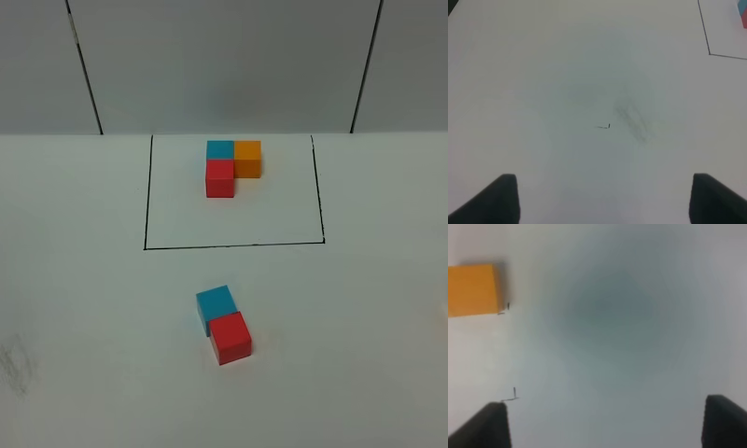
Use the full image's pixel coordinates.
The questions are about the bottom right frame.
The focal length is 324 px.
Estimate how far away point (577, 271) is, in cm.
30.8
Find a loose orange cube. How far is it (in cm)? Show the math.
Position in the image: (470, 289)
Edge pixels: (470, 265), (474, 314)
Size in pixels = √((474 - 470)² + (314 - 265)²) = 49 px
Physical size ≈ 3.9 cm
Distance = focal length · physical size / size in pixels = 324 · 3.9 / 49 = 25.8 cm
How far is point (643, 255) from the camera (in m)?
0.314
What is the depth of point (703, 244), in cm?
32.0
